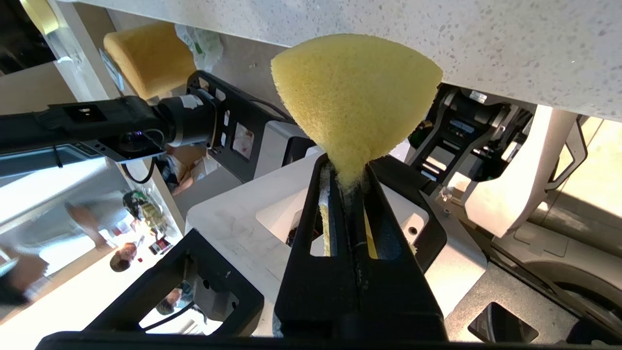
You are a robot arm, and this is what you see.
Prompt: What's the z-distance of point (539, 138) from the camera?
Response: Roughly 793 mm from the viewpoint.

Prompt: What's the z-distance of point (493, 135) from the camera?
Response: Roughly 936 mm from the viewpoint.

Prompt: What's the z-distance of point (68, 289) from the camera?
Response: Roughly 3264 mm from the viewpoint.

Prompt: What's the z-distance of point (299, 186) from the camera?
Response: Roughly 367 mm from the viewpoint.

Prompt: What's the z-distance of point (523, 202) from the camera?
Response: Roughly 914 mm from the viewpoint.

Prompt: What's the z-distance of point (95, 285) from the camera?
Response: Roughly 3314 mm from the viewpoint.

